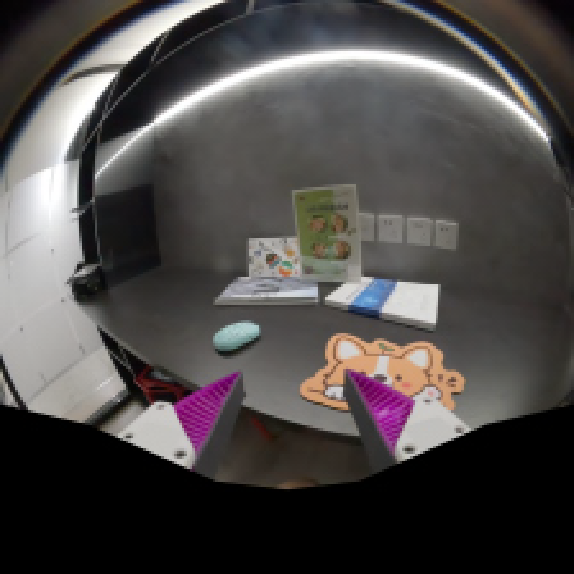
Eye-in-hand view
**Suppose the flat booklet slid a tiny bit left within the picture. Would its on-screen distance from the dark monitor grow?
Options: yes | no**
no

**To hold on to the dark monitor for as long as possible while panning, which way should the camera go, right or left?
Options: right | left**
left

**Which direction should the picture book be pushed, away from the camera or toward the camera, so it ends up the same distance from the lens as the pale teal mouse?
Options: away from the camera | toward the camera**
toward the camera

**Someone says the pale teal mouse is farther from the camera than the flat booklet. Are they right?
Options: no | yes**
no

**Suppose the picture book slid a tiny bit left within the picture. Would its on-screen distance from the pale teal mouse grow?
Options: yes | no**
no

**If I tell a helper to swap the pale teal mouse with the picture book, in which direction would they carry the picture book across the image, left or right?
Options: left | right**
left

